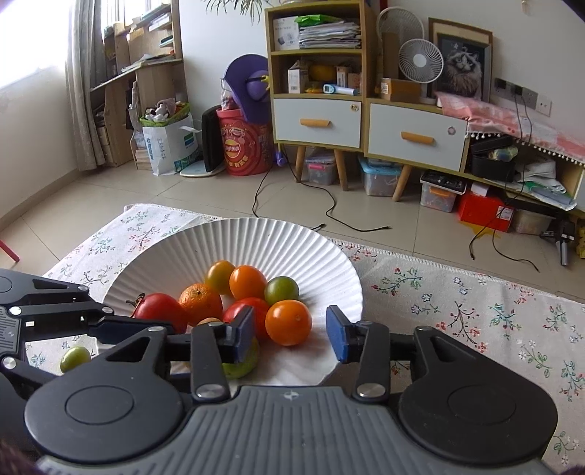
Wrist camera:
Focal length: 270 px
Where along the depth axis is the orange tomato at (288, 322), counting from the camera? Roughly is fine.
Relative to the camera, the orange tomato at (288, 322) sits at a depth of 0.15 metres.

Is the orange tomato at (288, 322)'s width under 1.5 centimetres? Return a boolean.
false

